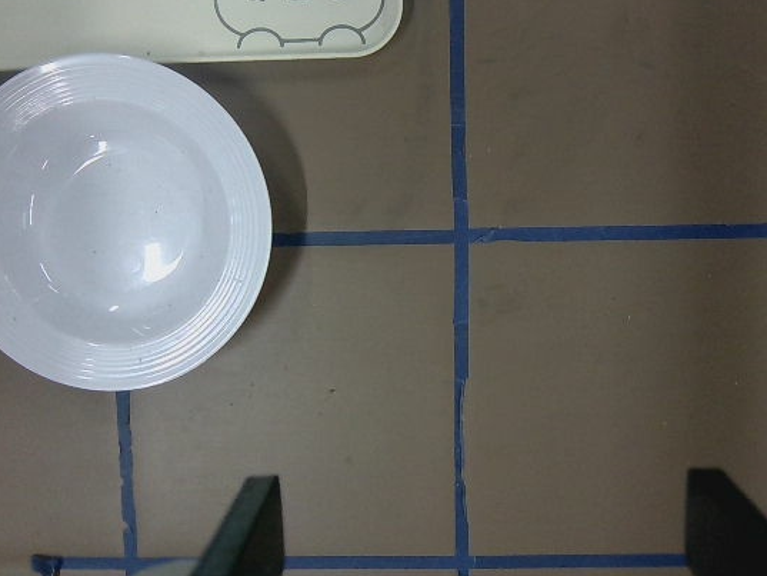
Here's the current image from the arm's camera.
Query: Before approaching the round plate at (x=120, y=212), how far must I move horizontally and vertically to be lined up?
1. 23 cm to the right and 5 cm down
2. 23 cm to the left and 5 cm down
3. 23 cm to the left and 5 cm up
4. 23 cm to the right and 5 cm up
Result: 3
Query: Tell me the along-axis distance from the gripper's tips to the round plate at (x=120, y=212).
1. 31 cm
2. 16 cm
Result: 1
